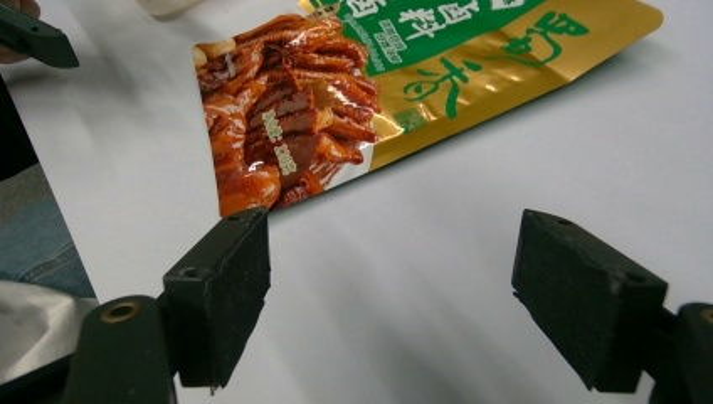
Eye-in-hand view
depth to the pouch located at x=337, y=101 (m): 0.193
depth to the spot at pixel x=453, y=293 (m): 0.137
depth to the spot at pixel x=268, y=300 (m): 0.150
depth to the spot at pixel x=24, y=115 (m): 0.274
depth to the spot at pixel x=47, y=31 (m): 0.187
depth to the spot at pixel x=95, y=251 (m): 0.183
